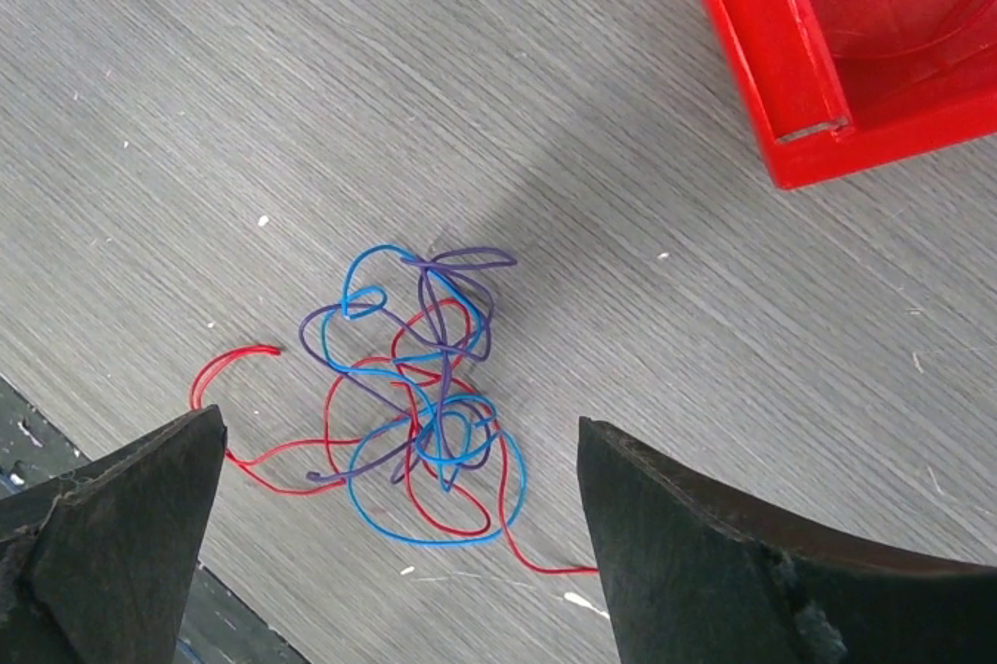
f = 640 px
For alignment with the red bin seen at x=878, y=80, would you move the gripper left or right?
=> Right.
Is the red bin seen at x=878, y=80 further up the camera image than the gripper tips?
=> Yes.
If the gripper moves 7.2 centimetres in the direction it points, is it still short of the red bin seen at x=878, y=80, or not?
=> Yes.
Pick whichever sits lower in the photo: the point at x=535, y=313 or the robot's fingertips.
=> The robot's fingertips.
